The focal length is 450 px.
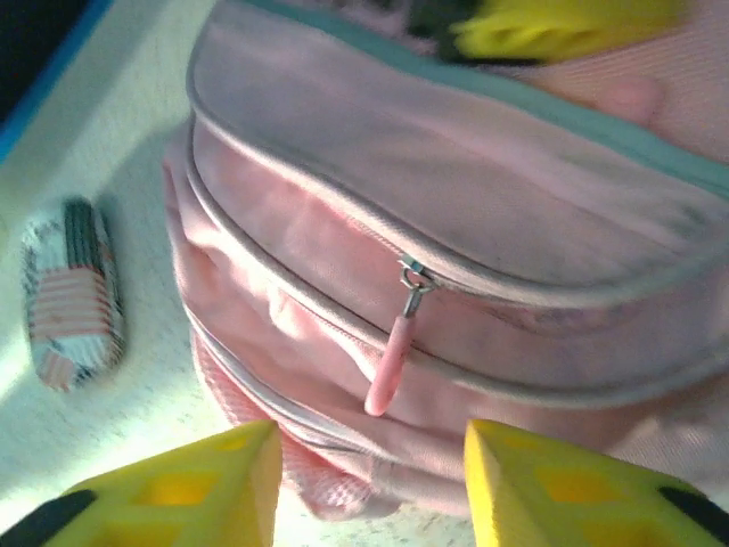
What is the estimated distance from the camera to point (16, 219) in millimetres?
430

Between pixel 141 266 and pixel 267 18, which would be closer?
pixel 267 18

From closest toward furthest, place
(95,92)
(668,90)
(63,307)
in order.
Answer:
1. (668,90)
2. (63,307)
3. (95,92)

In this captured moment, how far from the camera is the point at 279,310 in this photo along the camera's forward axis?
0.18 m

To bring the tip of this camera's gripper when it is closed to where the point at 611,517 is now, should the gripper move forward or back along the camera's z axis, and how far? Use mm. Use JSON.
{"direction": "back", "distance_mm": 36}

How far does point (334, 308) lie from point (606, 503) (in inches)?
3.66

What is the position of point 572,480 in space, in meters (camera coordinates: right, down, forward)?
(0.033, 0.032, 0.071)

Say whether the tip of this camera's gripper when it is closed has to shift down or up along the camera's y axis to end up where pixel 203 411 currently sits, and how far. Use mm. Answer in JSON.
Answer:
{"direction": "down", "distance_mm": 47}

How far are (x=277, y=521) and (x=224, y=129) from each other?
19.4 centimetres

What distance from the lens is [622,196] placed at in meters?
0.10

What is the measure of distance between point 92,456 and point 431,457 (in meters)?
0.27

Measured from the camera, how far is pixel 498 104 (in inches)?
4.87

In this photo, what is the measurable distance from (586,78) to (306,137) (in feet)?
0.28

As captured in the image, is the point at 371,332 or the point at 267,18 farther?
the point at 267,18

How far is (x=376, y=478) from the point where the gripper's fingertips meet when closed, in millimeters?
69

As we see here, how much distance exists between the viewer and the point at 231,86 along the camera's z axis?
0.575 ft

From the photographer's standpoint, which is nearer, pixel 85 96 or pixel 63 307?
pixel 63 307

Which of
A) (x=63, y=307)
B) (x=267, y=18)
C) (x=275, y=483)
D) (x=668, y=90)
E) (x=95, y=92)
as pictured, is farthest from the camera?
(x=95, y=92)

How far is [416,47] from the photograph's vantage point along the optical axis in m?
0.14

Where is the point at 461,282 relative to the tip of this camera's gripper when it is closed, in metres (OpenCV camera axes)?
(0.022, -0.034, 0.016)

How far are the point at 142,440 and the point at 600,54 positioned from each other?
311 millimetres

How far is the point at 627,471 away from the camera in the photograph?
67 mm

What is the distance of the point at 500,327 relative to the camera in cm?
13.1

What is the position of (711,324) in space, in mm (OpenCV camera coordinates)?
(90, 12, 115)

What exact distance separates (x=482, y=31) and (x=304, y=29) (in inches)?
2.99

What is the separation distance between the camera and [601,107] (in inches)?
4.42

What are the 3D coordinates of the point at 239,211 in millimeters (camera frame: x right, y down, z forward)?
(-47, -25, 166)
